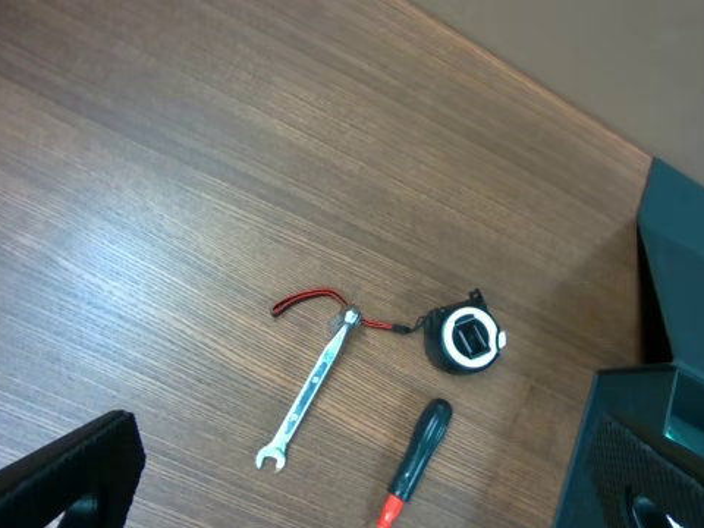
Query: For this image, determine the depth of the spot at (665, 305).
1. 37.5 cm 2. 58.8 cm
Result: 1. 37.5 cm
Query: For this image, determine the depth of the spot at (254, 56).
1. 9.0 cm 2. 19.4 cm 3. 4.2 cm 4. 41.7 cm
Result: 4. 41.7 cm
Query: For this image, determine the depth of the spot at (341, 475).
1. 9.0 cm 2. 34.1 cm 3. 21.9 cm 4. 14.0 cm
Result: 2. 34.1 cm
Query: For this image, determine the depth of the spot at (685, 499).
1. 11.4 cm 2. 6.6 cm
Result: 2. 6.6 cm
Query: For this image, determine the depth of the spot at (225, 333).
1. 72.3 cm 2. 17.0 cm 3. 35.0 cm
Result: 3. 35.0 cm
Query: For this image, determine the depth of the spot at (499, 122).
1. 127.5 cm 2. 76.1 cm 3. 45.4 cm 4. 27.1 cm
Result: 3. 45.4 cm
